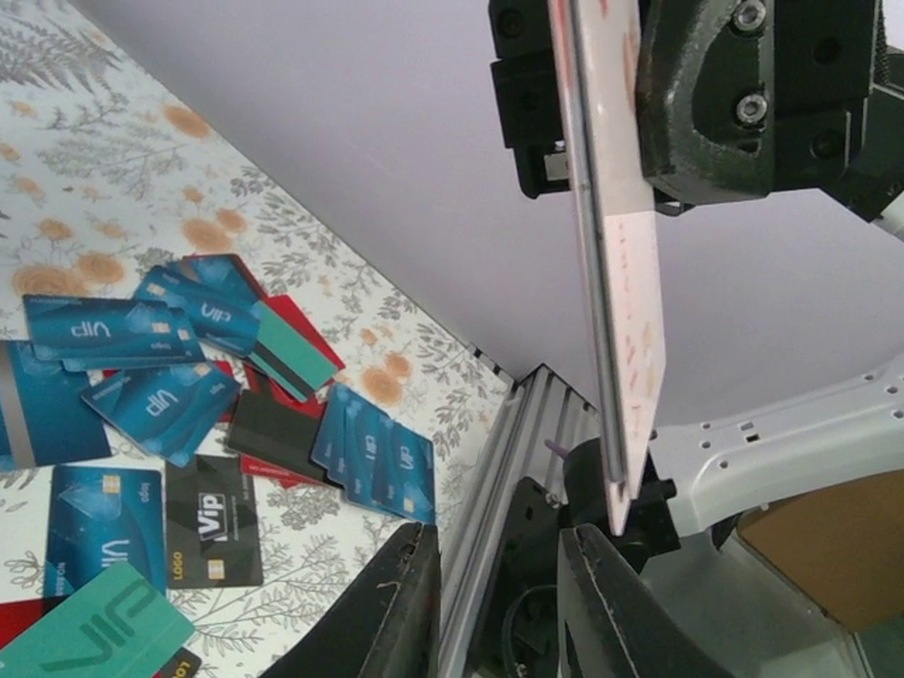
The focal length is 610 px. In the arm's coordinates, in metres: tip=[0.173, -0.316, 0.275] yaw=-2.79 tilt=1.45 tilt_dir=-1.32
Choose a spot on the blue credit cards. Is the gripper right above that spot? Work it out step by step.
Blue credit cards: at (115, 328)
Going straight down, the gripper lands at: (501, 558)
Error right in the picture ≈ -0.117 m
Error up in the picture ≈ 0.271 m
Picture right, in the arm's axes = (cos(yaw), sin(yaw)) = (cos(-2.79), sin(-2.79)) = (-0.939, -0.344)
Picture up, in the arm's axes = (-sin(yaw), cos(yaw)) = (0.344, -0.939)
Move = error right × picture right + error up × picture up = -0.117 × (-0.939, -0.344) + 0.271 × (0.344, -0.939) = (0.203, -0.214) m
New position = tip + move = (0.173, -0.316) + (0.203, -0.214) = (0.376, -0.530) m
Length of the move = √(0.203² + (-0.214)²) = 0.295 m
Lined up (within 0.02 m)? 0.295 ≥ 0.02, so no
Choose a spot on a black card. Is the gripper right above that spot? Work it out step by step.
Black card: at (213, 523)
Going straight down, the gripper lands at: (501, 558)
Error right in the picture ≈ -0.005 m
Error up in the picture ≈ 0.174 m
Picture right, in the arm's axes = (cos(yaw), sin(yaw)) = (cos(-2.79), sin(-2.79)) = (-0.939, -0.344)
Picture up, in the arm's axes = (-sin(yaw), cos(yaw)) = (0.344, -0.939)
Move = error right × picture right + error up × picture up = -0.005 × (-0.939, -0.344) + 0.174 × (0.344, -0.939) = (0.065, -0.162) m
New position = tip + move = (0.173, -0.316) + (0.065, -0.162) = (0.238, -0.478) m
Length of the move = √(0.065² + (-0.162)²) = 0.175 m
Lined up (within 0.02 m)? 0.175 ≥ 0.02, so no
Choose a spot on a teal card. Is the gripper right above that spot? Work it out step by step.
Teal card: at (86, 636)
Going straight down, the gripper lands at: (501, 558)
Error right in the picture ≈ -0.036 m
Error up in the picture ≈ 0.094 m (measured parallel to the ground, though from here the point appears below the landing spot)
Picture right, in the arm's axes = (cos(yaw), sin(yaw)) = (cos(-2.79), sin(-2.79)) = (-0.939, -0.344)
Picture up, in the arm's axes = (-sin(yaw), cos(yaw)) = (0.344, -0.939)
Move = error right × picture right + error up × picture up = -0.036 × (-0.939, -0.344) + 0.094 × (0.344, -0.939) = (0.066, -0.076) m
New position = tip + move = (0.173, -0.316) + (0.066, -0.076) = (0.239, -0.392) m
Length of the move = √(0.066² + (-0.076)²) = 0.101 m
Lined up (within 0.02 m)? 0.101 ≥ 0.02, so no
